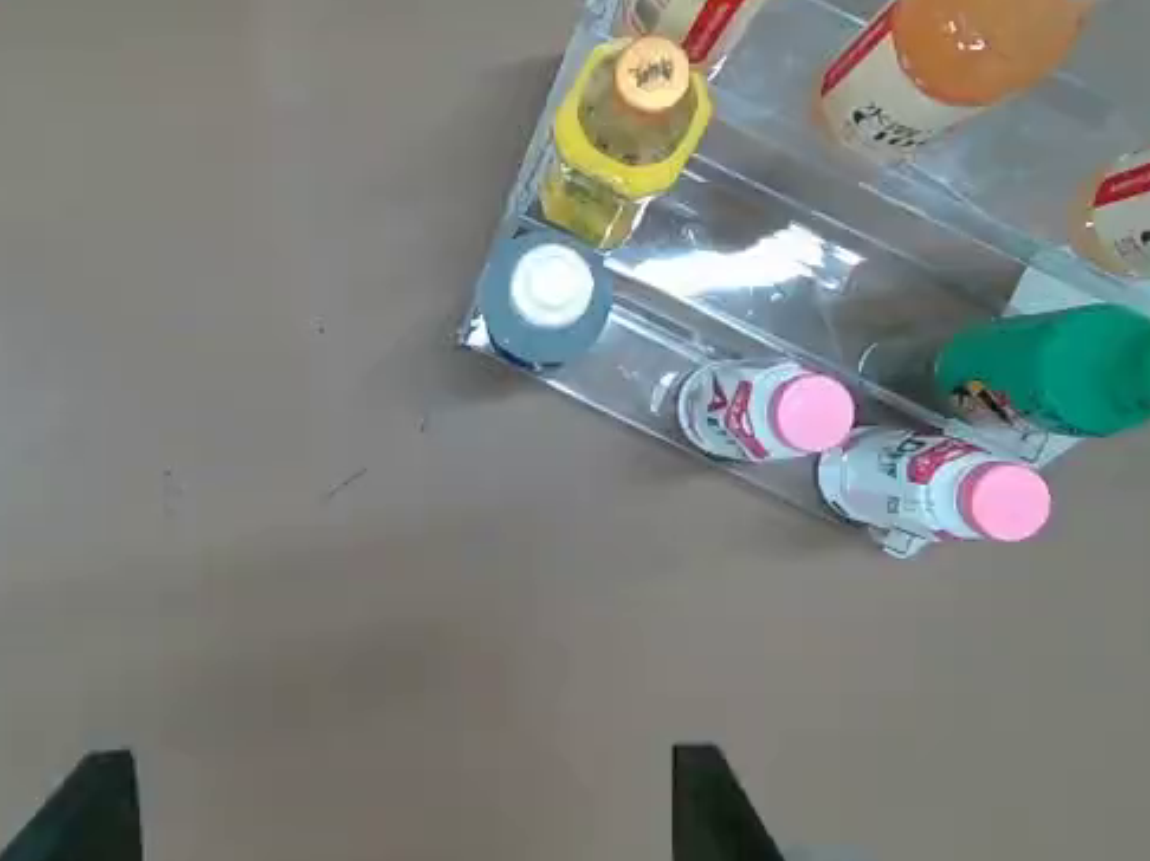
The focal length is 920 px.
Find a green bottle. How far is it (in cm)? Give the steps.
Pixel: (1094, 370)
Endpoints: (1075, 311), (1075, 434)
Apparent span = 434 − 311 = 123 px
True span ≈ 5.9 cm
Distance from the camera = focal length × true span ÷ apparent span = 920 × 5.9 ÷ 123 = 44.1 cm
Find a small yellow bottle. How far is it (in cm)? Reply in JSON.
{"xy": [632, 119], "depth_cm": 35.7}
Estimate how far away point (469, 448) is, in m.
0.665
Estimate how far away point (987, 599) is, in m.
0.656
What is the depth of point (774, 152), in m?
0.496
